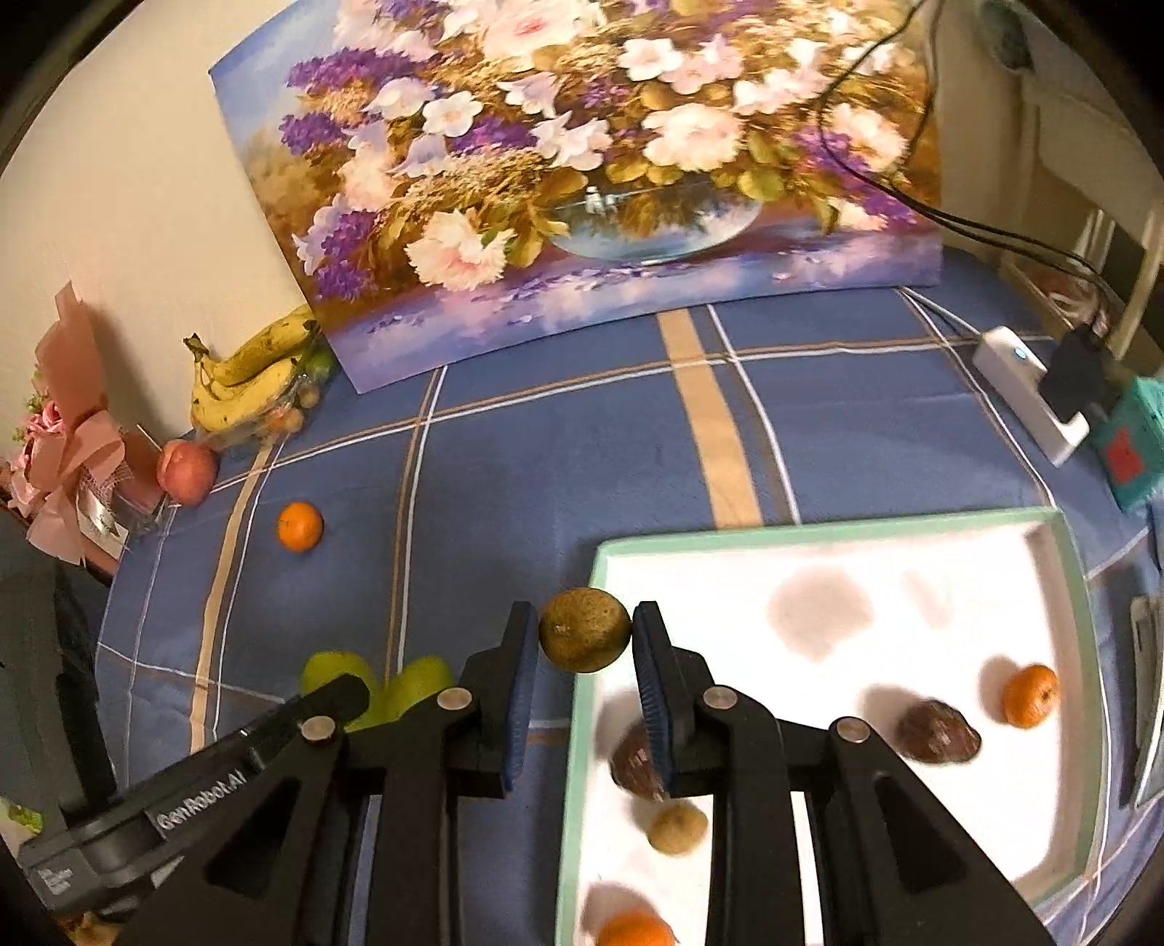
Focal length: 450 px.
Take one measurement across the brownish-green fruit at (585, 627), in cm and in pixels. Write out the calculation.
True size ≈ 2.5 cm
Opposite edges: (585, 586), (585, 674)
Apparent size = 674 − 586 = 88 px
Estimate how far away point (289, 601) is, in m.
0.284
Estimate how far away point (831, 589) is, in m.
0.201
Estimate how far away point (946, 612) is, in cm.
17.4
